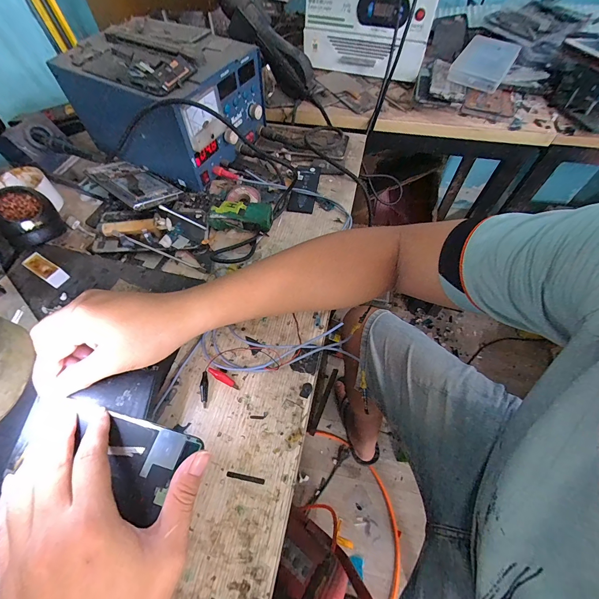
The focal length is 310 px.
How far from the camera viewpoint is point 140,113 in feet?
1.279

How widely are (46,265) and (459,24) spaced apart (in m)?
0.989

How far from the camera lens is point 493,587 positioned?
26.0 centimetres

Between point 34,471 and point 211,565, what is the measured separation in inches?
6.33

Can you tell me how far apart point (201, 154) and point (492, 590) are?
0.572 meters

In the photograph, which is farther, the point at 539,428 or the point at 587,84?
the point at 587,84

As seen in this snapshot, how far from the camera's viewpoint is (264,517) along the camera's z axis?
274mm

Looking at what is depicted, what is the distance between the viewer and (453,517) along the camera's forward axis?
1.496 feet

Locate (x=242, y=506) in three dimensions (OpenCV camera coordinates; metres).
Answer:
(-0.052, 0.188, 0.279)

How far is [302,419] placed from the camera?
0.314m

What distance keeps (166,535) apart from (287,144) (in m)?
0.528

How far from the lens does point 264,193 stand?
0.470 m

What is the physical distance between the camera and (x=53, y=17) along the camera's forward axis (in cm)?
48.5

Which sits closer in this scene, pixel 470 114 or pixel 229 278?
pixel 229 278

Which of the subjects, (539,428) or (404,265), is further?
(404,265)

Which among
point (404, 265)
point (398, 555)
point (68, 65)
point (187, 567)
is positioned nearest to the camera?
point (187, 567)

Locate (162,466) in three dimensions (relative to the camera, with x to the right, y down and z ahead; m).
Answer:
(-0.116, 0.141, 0.259)

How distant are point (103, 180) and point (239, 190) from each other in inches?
7.87

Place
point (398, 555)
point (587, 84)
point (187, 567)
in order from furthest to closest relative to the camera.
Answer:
point (398, 555)
point (587, 84)
point (187, 567)

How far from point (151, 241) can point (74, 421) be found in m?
0.232

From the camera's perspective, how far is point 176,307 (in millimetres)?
280

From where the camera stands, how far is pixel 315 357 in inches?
13.54

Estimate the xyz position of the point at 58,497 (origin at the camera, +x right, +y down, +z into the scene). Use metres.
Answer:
(-0.169, 0.139, 0.215)
